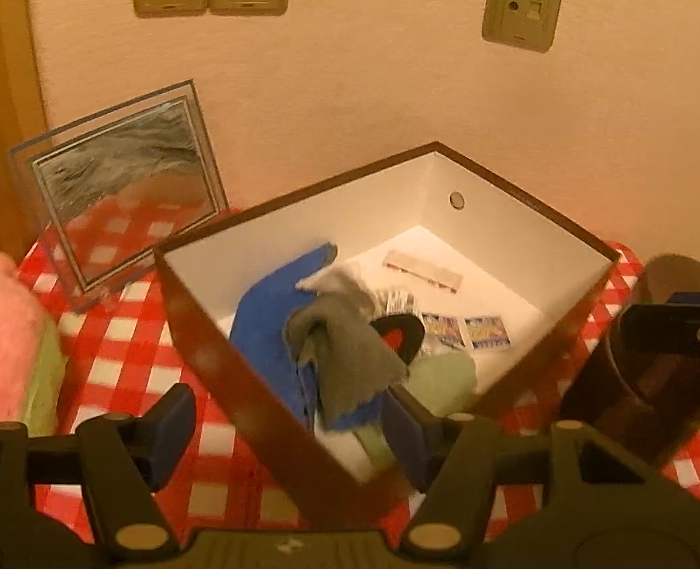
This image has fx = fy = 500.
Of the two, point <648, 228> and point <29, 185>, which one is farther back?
Point <648, 228>.

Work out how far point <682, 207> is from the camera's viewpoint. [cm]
Approximately 62.6 cm.

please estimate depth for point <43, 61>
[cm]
Depth: 47.7 cm.

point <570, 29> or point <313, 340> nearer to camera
Pretty sure it's point <313, 340>.

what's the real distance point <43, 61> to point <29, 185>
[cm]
About 22.1 cm apart.

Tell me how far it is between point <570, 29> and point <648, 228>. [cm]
My estimate is 33.0 cm.

